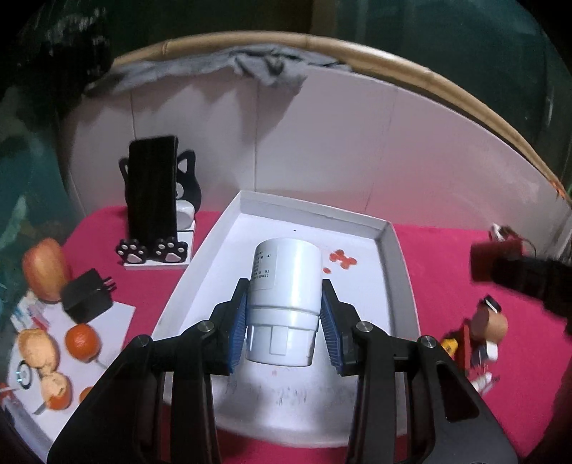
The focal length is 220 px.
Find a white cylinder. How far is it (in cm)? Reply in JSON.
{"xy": [285, 293], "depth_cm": 9.2}
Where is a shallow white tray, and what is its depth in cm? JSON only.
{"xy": [292, 406], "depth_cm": 15.6}
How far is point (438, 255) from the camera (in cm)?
33.4
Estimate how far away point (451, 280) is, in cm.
28.9
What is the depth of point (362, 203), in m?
0.37
